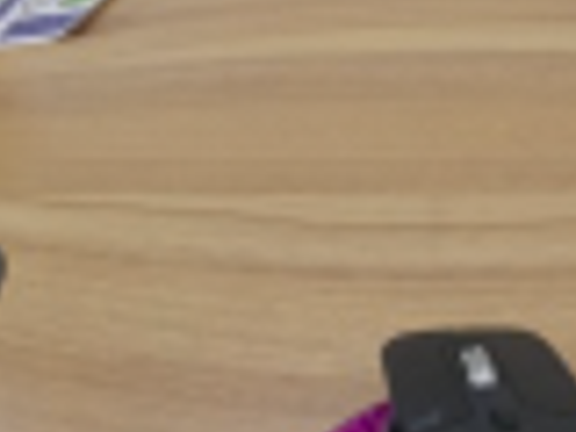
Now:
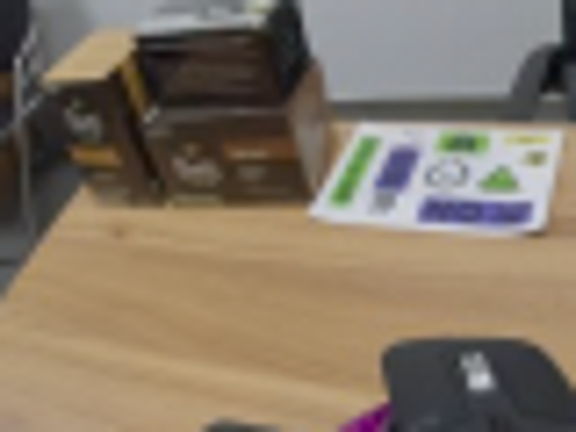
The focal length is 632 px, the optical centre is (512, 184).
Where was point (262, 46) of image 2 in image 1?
out of view
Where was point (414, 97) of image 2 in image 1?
out of view
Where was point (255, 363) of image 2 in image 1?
out of view
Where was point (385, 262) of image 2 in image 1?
out of view
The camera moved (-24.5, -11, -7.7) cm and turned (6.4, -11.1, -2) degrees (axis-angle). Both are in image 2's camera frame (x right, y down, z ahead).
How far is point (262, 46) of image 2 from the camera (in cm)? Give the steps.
In image 1: out of view, so can't triangulate
Estimated depth ≈ 43.8 cm
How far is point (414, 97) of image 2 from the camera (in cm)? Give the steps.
In image 1: out of view, so can't triangulate
Estimated depth ≈ 192.8 cm
